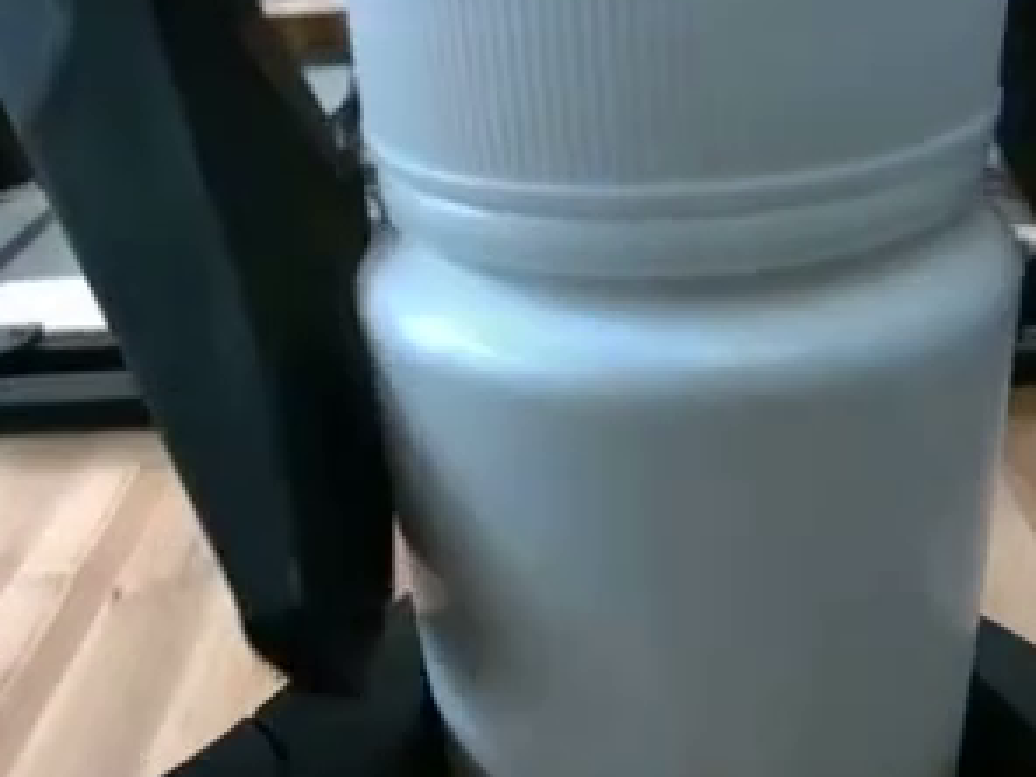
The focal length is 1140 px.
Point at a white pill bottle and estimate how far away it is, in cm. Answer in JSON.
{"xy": [673, 365], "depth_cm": 5.7}
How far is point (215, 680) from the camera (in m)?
0.39
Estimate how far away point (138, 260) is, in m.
0.07
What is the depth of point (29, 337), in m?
0.58
